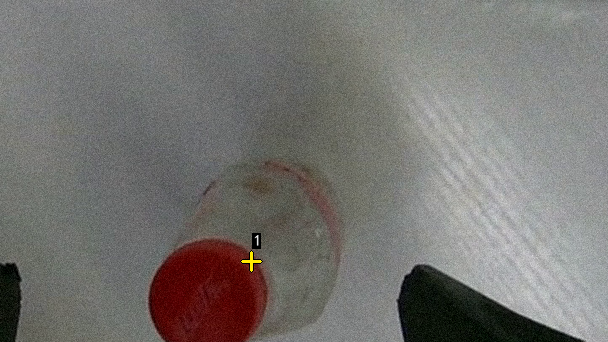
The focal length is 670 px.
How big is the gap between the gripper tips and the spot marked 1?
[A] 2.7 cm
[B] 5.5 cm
[A]
